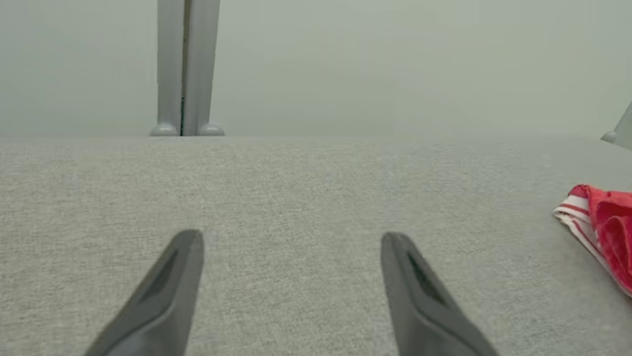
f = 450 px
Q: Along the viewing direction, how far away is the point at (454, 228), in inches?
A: 11.5 inches
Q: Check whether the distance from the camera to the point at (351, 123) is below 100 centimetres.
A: Yes
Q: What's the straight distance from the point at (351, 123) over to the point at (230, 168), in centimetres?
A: 49.0 centimetres
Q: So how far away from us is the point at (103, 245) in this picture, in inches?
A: 8.3 inches
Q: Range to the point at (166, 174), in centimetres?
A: 28.5 centimetres
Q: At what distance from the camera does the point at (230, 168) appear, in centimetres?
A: 30.8 centimetres
